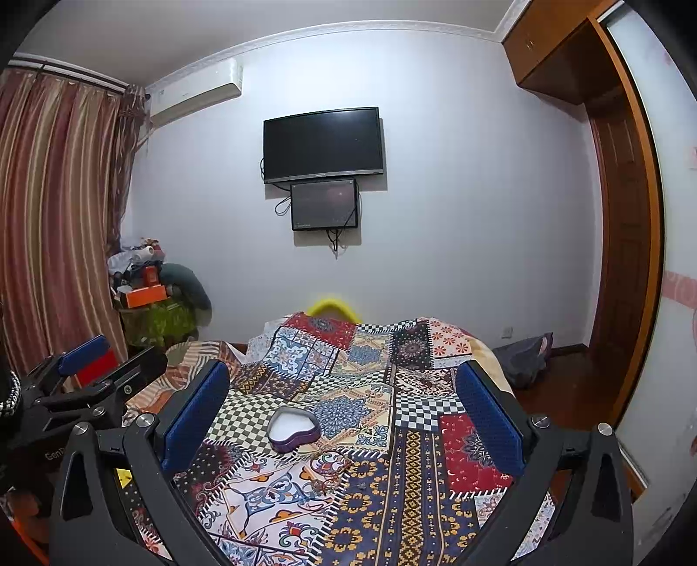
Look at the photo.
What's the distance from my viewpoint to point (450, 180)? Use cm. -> 146.3
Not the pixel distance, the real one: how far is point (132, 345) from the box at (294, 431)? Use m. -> 1.753
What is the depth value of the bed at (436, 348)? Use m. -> 0.843
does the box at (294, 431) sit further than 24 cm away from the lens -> yep
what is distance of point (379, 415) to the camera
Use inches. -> 18.4
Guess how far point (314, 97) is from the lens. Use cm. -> 144.5
